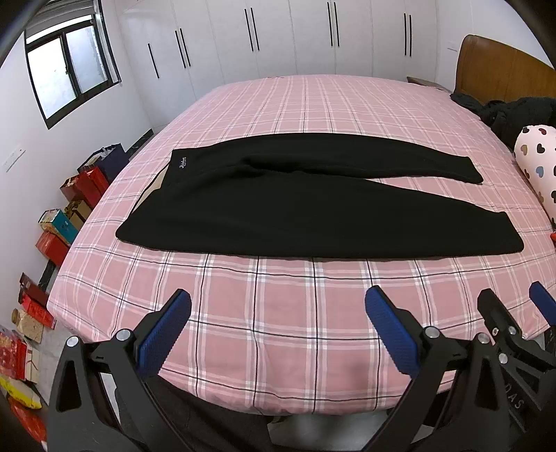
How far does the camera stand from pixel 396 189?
0.368 m

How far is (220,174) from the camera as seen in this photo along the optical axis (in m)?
0.423

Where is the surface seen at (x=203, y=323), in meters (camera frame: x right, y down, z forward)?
(-0.099, 0.129, 0.253)

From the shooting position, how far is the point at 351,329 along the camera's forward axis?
230mm

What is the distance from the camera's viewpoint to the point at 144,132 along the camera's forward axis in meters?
2.196

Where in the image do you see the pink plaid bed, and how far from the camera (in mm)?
[278,313], 257 mm

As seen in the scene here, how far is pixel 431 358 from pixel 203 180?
45.4 centimetres

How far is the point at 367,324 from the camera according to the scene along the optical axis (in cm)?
23.0

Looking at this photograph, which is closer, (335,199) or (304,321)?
(304,321)

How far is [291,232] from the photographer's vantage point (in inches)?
12.96

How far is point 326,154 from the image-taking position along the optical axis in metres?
0.445

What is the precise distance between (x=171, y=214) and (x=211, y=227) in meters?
0.107

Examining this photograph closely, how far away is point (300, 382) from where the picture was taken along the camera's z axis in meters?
0.194

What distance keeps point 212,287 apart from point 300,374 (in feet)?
0.554

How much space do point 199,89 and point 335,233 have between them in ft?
7.792

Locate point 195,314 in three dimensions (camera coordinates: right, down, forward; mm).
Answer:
(-112, 121, 262)

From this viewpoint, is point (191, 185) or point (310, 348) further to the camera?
point (191, 185)

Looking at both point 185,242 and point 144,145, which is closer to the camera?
point 185,242
